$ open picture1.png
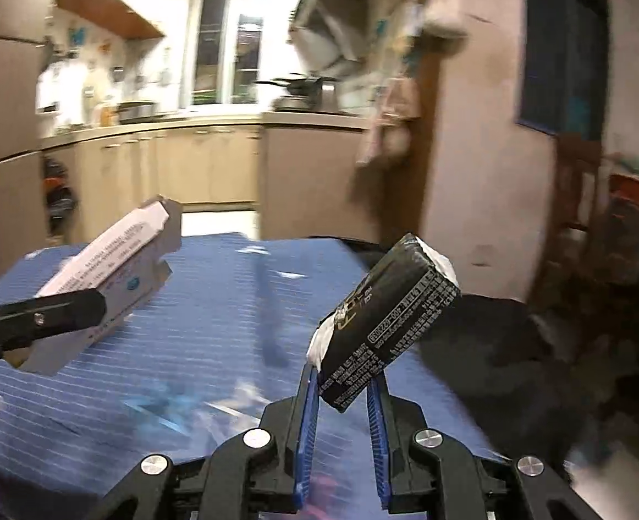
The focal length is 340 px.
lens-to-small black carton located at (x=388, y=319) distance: 0.09 meters
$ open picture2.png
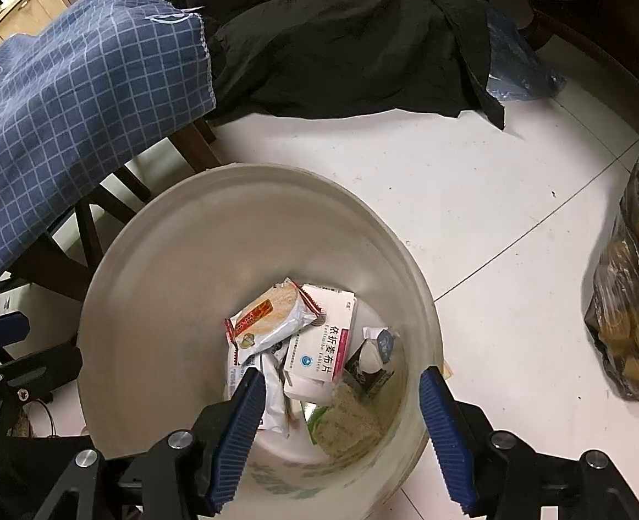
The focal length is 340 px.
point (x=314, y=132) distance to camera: 0.70 meters
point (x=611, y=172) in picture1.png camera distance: 1.16 meters
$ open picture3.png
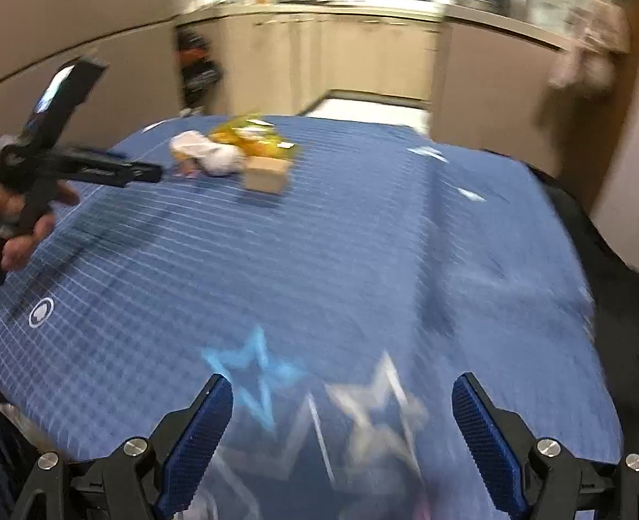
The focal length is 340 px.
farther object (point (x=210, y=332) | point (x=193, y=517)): point (x=210, y=332)
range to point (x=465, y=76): 0.94 meters
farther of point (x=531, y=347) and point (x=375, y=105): point (x=375, y=105)
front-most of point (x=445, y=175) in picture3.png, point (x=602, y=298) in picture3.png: point (x=445, y=175) in picture3.png
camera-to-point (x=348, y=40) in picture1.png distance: 1.62 meters
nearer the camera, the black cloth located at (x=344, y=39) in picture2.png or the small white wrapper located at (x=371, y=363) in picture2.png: the small white wrapper
